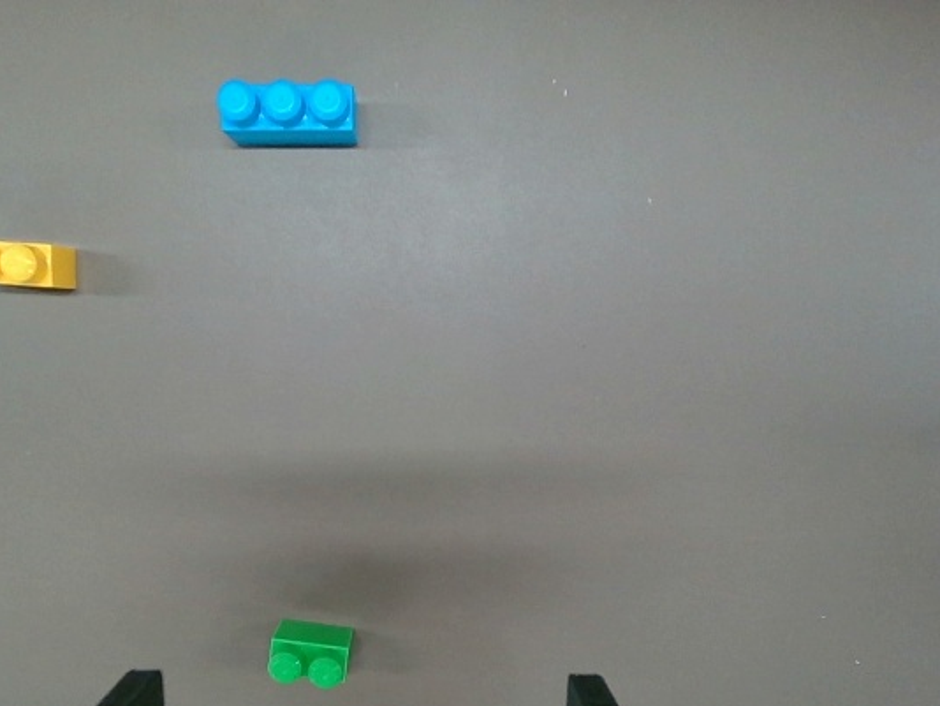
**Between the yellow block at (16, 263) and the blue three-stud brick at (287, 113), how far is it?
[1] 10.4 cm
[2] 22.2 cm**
[2]

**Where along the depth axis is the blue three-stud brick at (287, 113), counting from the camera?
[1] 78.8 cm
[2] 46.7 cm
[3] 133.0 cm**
[2]

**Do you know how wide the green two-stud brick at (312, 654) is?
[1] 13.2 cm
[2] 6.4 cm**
[2]

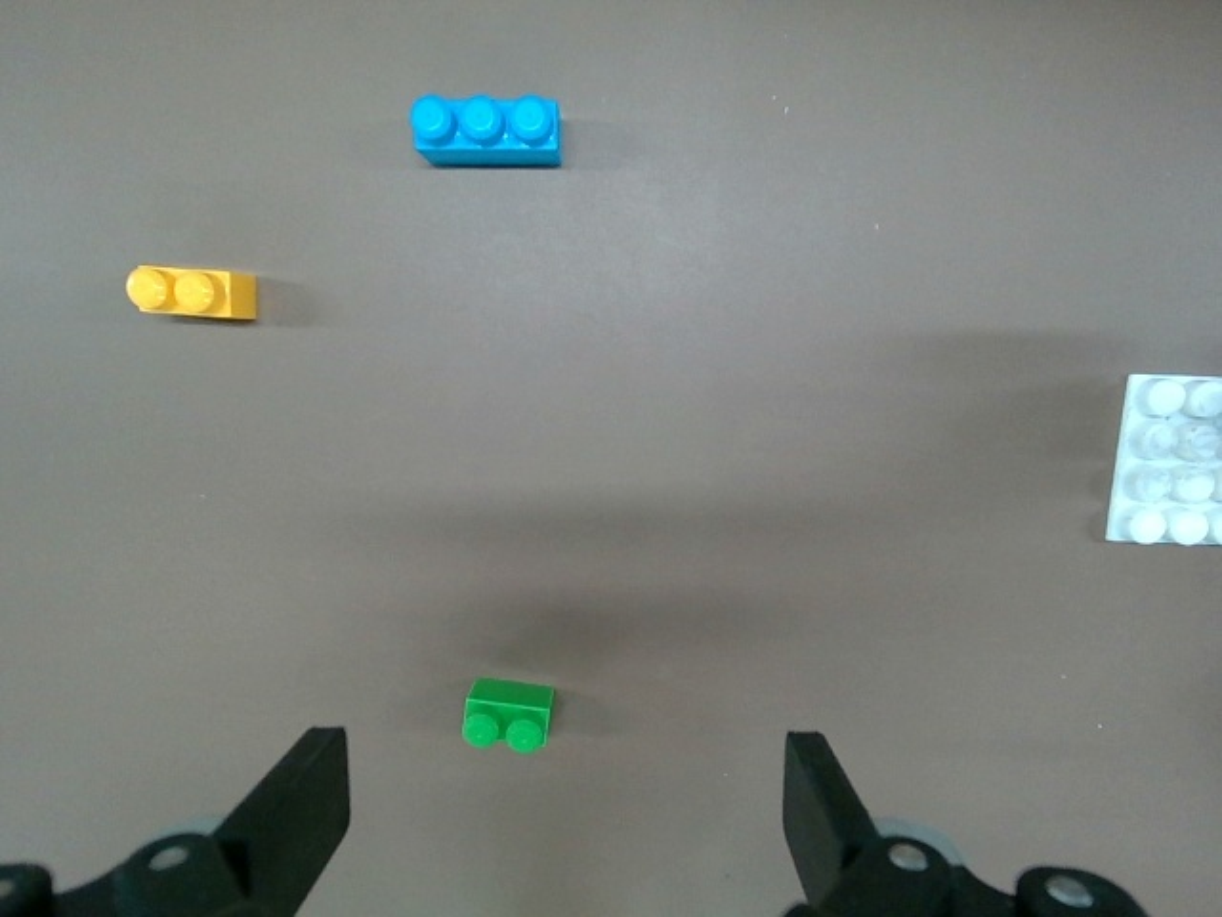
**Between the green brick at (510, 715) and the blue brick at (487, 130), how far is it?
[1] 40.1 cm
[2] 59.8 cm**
[1]

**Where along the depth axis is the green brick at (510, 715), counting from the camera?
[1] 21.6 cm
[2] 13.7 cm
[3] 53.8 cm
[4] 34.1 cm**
[3]

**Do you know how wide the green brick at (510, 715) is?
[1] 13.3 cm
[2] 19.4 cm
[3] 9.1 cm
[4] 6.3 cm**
[4]

